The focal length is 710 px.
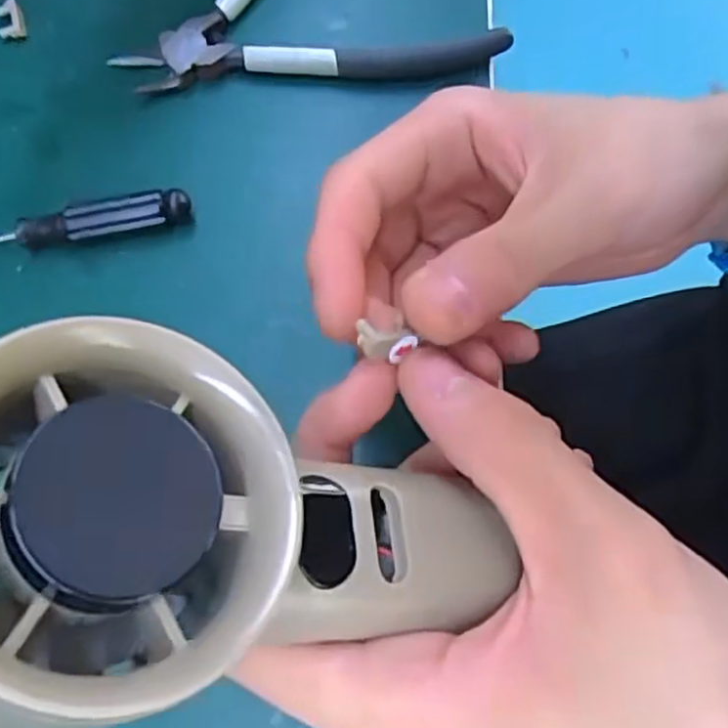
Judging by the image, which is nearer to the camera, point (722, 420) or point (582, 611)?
point (582, 611)

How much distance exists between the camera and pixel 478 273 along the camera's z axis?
0.169 m

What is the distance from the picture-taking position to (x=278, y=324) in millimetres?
247

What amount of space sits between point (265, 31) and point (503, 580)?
9.04 inches

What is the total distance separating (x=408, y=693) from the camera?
13.6 cm

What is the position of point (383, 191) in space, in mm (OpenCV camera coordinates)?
(5, -45, 180)

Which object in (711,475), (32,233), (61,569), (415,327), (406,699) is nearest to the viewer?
(61,569)

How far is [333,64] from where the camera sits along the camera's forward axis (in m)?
0.271

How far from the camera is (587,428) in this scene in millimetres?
341

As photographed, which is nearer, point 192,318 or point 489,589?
point 489,589

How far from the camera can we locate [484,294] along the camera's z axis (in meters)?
0.168

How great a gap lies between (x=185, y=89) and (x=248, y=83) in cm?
2.5

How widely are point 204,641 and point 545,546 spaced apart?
0.236 feet

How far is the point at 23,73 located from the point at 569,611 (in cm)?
27.9

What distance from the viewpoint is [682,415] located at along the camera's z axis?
0.333m

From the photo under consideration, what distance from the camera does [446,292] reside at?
167mm

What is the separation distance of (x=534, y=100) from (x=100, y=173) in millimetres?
168

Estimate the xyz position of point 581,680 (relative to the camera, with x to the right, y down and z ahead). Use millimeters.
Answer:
(40, 57, 137)

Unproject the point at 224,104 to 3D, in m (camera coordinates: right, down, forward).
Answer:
(-0.056, -0.105, 0.278)

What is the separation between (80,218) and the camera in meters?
0.249

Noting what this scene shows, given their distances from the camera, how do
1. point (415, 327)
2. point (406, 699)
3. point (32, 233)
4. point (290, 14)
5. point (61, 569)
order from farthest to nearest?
point (290, 14) > point (32, 233) > point (415, 327) > point (406, 699) > point (61, 569)

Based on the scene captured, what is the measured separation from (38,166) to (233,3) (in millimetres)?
102

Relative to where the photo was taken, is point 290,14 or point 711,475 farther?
point 711,475
